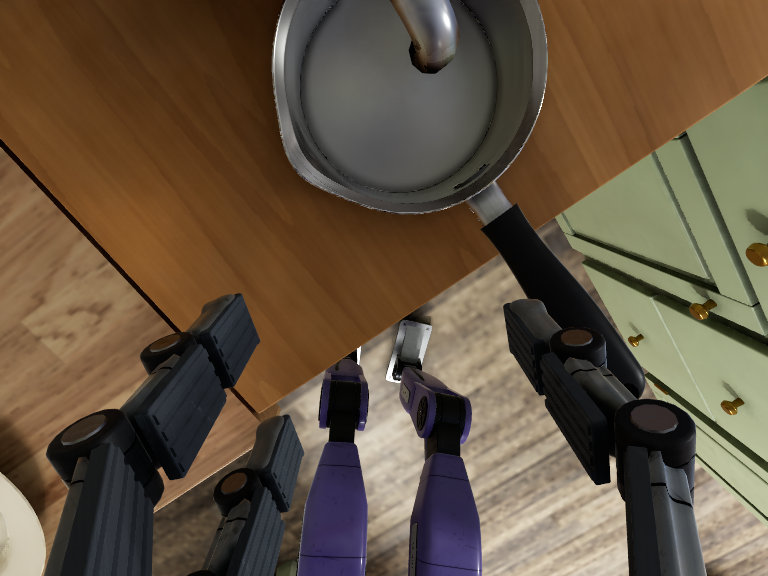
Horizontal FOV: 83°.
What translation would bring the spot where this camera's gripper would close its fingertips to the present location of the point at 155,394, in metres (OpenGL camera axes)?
(-0.054, 0.006, 0.052)

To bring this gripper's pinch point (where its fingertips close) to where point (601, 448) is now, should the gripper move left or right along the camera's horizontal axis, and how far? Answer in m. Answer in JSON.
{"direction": "right", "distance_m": 0.048}

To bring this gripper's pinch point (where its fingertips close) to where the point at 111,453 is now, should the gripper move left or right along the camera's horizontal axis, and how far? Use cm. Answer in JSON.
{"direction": "left", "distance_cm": 5.5}

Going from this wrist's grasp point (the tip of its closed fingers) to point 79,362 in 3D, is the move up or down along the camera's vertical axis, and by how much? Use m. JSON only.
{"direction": "down", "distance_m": 0.026}

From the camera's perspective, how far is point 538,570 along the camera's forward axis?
1.656m

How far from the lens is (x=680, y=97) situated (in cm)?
29.6

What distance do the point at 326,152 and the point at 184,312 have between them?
157mm

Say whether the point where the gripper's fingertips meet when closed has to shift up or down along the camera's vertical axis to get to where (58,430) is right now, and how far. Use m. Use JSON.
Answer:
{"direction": "down", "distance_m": 0.082}

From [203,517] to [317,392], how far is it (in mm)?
623

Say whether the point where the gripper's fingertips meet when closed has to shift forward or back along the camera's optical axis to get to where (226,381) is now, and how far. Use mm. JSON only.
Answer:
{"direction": "back", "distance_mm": 18}

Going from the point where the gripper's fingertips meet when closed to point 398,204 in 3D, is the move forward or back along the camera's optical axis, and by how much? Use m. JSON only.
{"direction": "forward", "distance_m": 0.090}

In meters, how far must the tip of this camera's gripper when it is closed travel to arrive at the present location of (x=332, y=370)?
0.854

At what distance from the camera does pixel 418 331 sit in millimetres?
1299

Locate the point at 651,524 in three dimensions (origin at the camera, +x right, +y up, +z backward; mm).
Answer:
(45, -40, -73)

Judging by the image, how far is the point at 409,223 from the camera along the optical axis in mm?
311

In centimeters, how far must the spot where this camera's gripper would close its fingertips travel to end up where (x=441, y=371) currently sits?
125.8

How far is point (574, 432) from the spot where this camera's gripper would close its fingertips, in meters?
0.062

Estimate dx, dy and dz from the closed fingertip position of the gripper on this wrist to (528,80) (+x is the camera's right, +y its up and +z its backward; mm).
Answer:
(75, 141, -81)

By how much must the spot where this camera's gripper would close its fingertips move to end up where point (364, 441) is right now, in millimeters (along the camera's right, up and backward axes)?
(-66, -475, -1285)

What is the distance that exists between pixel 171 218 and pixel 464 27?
0.751 ft
